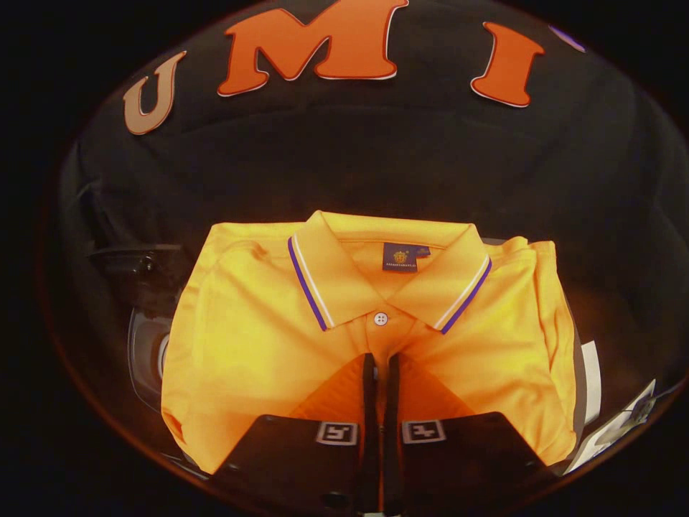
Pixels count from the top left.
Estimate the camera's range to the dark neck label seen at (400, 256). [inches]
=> 7.8
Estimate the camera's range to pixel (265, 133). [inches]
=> 17.5
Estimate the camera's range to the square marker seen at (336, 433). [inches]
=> 2.4
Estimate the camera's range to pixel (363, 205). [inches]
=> 24.1
